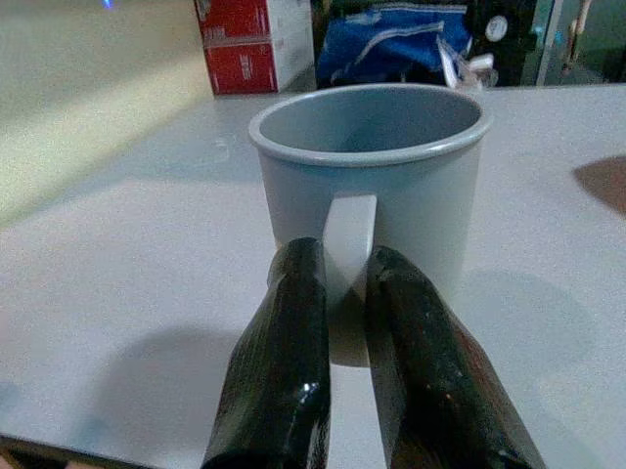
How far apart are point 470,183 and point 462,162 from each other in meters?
0.01

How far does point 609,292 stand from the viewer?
0.24 m

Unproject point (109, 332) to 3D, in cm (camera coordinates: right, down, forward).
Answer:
(-13.5, 6.8, 26.2)

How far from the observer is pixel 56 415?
0.696 feet

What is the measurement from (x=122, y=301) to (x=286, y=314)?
0.863 feet

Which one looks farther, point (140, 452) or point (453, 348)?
point (140, 452)

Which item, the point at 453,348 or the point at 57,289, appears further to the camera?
the point at 57,289

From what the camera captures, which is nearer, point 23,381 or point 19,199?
point 23,381

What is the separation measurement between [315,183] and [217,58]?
82.0 cm

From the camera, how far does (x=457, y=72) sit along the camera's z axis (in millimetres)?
750

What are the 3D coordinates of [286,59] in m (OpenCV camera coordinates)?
(-0.061, -0.379, 0.882)

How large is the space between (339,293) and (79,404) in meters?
0.20

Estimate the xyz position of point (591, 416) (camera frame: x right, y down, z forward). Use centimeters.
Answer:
(12.4, 8.4, 17.8)

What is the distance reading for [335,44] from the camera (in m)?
0.83

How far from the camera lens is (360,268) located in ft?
0.29

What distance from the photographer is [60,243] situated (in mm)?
372

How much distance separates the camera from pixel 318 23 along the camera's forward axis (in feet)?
3.52

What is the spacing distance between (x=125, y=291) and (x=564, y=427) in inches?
11.14

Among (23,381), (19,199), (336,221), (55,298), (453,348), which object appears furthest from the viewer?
(19,199)

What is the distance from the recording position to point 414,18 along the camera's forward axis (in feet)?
2.58

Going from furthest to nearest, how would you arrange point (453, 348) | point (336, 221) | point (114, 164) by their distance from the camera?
point (114, 164) → point (336, 221) → point (453, 348)

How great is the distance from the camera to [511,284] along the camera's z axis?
0.843 ft

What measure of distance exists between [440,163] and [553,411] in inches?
5.86
